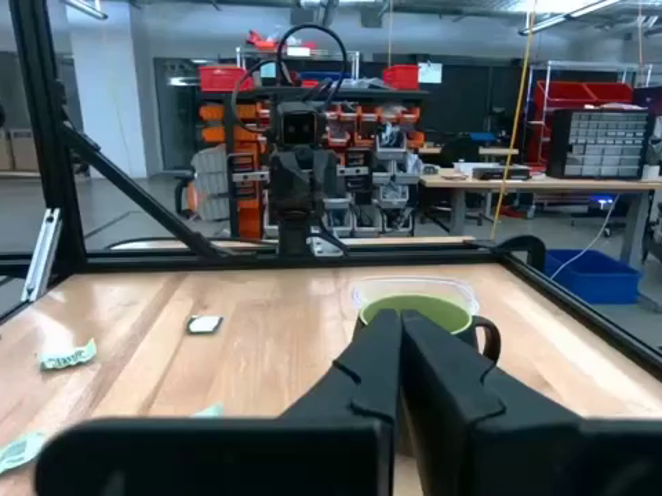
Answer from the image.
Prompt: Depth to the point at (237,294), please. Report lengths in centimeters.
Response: Maybe 65.6 centimeters.

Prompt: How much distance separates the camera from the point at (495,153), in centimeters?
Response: About 376.5 centimeters.

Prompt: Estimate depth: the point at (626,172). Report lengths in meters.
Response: About 2.390 meters.

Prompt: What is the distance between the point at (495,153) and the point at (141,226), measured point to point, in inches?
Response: ~117.0 inches

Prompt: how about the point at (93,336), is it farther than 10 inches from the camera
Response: Yep

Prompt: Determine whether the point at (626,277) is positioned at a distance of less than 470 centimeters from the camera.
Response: Yep

